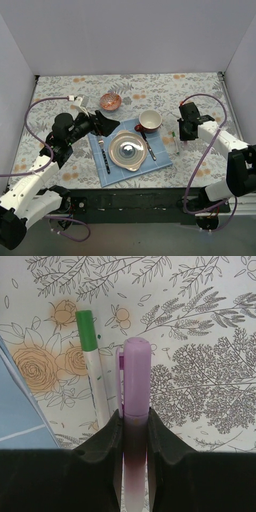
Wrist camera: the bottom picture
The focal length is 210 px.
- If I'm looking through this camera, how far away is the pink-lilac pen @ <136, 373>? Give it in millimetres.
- roughly 109 millimetres
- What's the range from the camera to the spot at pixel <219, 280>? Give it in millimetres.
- roughly 158 millimetres
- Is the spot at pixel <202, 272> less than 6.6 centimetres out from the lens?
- no
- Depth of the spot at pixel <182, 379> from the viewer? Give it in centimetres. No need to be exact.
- roughly 19 centimetres
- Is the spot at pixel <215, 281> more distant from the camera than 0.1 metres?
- yes
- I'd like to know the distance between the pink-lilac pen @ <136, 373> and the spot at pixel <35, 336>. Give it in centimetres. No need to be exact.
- roughly 11 centimetres
